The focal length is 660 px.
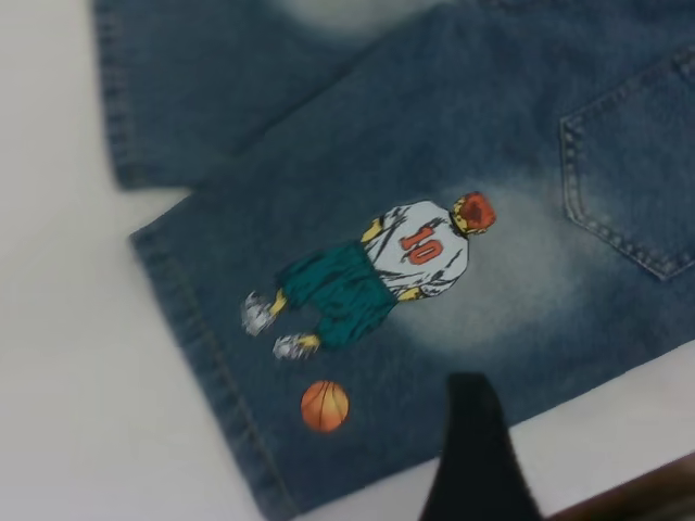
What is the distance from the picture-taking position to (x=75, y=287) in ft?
1.078

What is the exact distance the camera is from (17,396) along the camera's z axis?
31.5 cm

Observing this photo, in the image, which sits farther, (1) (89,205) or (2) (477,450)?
(1) (89,205)

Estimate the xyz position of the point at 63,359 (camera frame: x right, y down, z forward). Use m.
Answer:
(-0.139, 0.044, 0.320)

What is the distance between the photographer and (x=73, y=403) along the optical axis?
0.315 metres

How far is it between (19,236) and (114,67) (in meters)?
0.100

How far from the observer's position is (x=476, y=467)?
0.303 ft

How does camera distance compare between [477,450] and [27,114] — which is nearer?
[477,450]

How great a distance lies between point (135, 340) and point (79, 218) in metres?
0.070

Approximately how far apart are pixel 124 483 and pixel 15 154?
0.176 m

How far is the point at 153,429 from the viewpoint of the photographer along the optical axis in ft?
1.022

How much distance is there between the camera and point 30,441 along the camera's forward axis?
12.20 inches

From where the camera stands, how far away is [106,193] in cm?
34.1

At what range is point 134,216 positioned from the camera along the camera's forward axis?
1.108 feet

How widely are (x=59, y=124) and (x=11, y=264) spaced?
0.254 ft

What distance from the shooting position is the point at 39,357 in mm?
320

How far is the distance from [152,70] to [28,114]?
6.9 cm

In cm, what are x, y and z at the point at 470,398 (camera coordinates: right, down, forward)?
(2.0, 2.3, 11.6)

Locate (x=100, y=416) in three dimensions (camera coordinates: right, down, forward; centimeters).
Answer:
(-11.9, 7.0, 31.3)

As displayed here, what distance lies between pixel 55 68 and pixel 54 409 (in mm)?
180
